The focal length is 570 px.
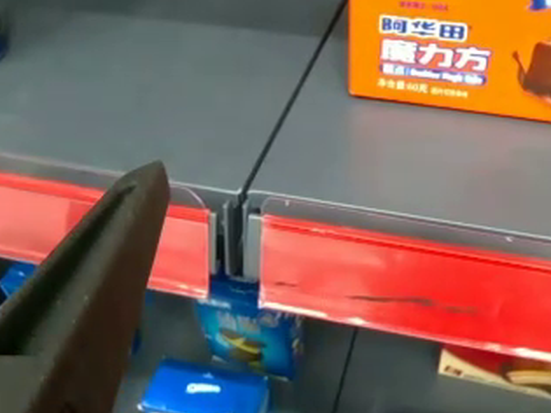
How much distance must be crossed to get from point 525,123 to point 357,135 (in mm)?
78

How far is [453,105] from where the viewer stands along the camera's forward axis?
0.260 metres

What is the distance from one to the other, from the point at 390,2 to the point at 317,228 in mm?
102

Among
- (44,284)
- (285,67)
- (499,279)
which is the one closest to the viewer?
(44,284)

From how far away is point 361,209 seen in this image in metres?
0.226

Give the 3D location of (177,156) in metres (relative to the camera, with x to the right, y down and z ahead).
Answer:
(-0.043, -0.022, 0.264)

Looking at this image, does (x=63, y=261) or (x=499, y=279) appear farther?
(x=499, y=279)

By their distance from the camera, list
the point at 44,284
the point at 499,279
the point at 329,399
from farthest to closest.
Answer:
the point at 329,399, the point at 499,279, the point at 44,284

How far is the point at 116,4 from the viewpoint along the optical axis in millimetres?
374

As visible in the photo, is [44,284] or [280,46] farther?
[280,46]

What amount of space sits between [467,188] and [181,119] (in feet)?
0.460

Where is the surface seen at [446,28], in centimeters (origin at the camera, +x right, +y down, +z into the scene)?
(7.4, -7.7, 23.8)

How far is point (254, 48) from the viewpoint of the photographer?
324 millimetres

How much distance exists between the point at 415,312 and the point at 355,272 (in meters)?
0.030

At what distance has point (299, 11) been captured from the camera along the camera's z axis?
0.348 meters

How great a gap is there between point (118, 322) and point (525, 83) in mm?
210

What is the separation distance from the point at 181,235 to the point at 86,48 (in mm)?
147

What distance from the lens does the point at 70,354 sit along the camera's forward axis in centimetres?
8.1

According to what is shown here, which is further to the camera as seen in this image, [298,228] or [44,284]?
[298,228]

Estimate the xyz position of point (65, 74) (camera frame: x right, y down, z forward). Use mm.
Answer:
(-111, -71, 322)

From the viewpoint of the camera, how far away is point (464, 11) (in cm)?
23.0

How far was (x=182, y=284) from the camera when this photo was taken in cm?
27.0

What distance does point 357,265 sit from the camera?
0.231 metres
